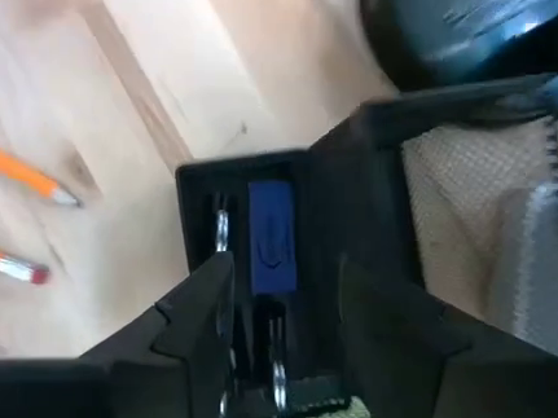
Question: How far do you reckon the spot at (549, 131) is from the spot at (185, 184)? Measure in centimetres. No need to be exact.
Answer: about 19 cm

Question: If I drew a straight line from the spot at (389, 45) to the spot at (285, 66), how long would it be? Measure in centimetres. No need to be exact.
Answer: about 5 cm

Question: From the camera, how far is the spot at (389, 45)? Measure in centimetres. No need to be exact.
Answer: about 20 cm

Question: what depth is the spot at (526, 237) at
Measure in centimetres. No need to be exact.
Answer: about 19 cm

